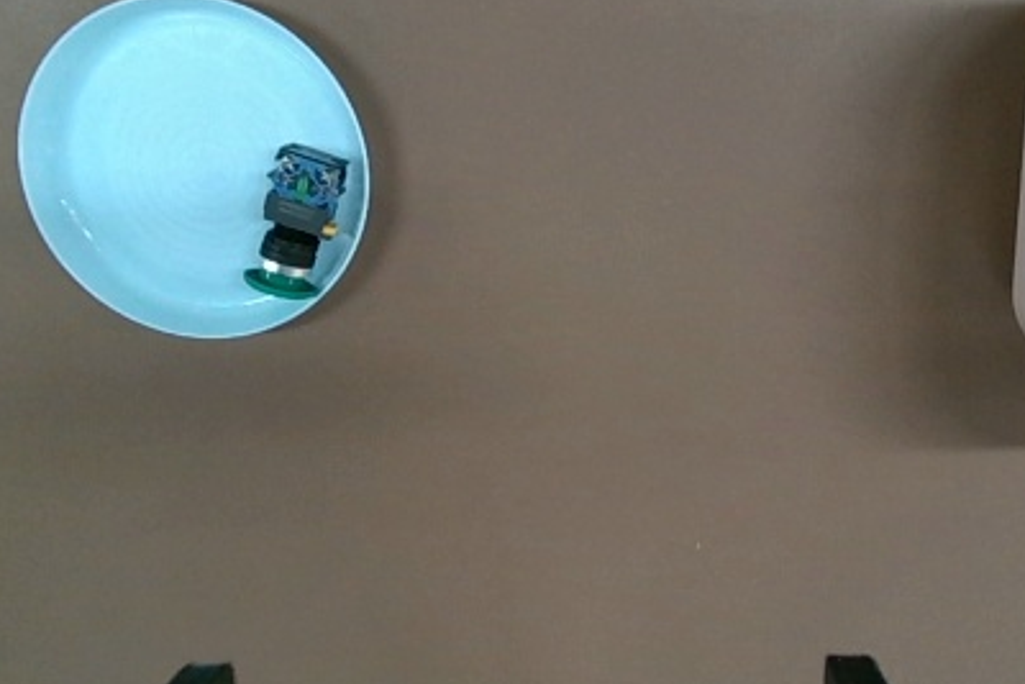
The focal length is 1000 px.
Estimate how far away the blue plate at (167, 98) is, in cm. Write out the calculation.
Actual size: about 18.3 cm
Opposite edges: (78, 280), (308, 50)
Size in the image = sqrt((308 - 78)^2 + (280 - 50)^2) = 325 px
Distance from the camera = focal length * actual size / size in the image = 1000 * 18.3 / 325 = 56.3 cm
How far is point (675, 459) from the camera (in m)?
0.595
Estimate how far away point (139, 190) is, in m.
0.546
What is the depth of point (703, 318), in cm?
57.1
